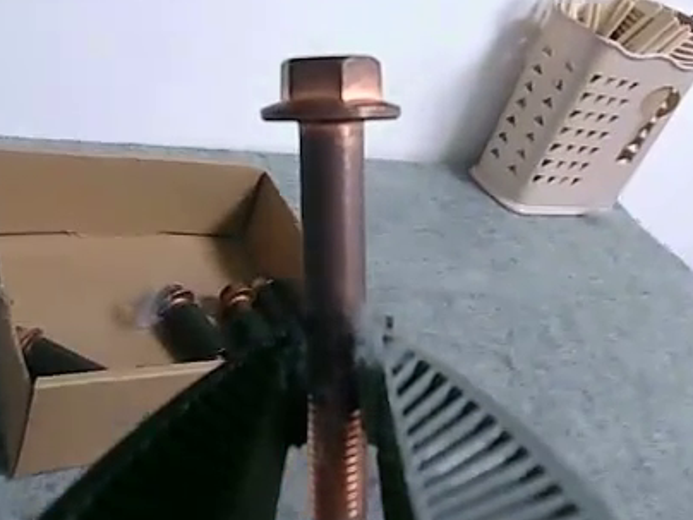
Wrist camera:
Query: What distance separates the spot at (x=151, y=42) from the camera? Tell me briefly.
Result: 464 mm, roughly.
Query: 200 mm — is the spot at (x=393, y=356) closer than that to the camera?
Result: Yes.
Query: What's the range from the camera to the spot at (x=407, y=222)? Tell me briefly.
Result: Roughly 564 mm from the viewpoint.
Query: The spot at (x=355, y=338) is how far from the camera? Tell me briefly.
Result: About 121 mm from the camera.
